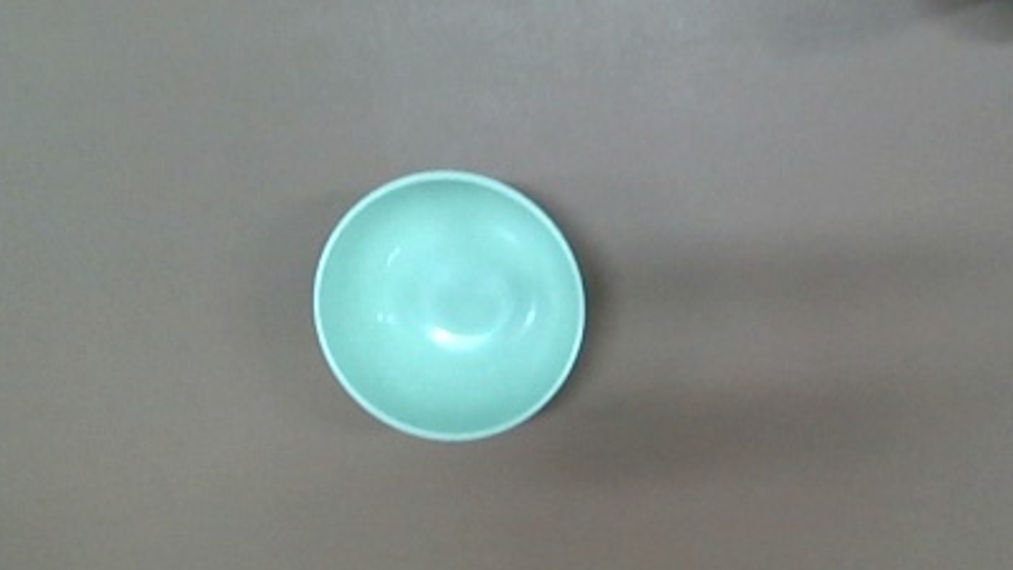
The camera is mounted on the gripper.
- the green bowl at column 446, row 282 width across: 13.7 cm.
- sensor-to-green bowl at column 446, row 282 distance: 53.5 cm.
